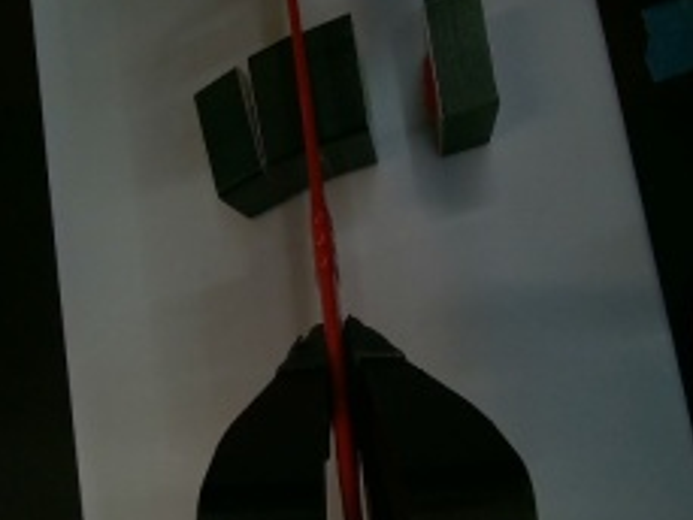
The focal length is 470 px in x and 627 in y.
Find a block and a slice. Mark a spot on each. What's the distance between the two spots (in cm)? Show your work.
Block: at (285, 119), depth ≈ 18.0 cm
Slice: at (458, 65), depth ≈ 17.1 cm
Difference across the image ≈ 6.4 cm
Depth difference = 18.0 − 17.1 = 0.9 cm
Straight-line distance = √(difference across the image² + depth difference²) = √(6.4² + 0.9²) = 6.5 cm
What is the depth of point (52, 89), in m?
0.256
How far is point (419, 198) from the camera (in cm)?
20.9
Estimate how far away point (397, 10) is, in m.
0.214
